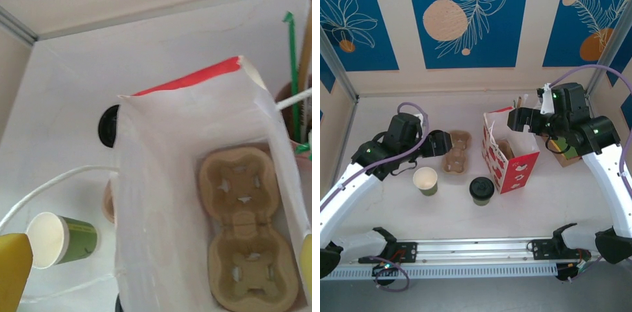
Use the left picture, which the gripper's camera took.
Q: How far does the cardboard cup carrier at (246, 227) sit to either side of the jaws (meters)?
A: The off-center distance of the cardboard cup carrier at (246, 227) from the gripper centerline is 0.114 m to the right.
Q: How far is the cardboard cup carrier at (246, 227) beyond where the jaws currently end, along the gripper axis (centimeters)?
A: The along-axis distance from the fingertips to the cardboard cup carrier at (246, 227) works out to 22.0 cm.
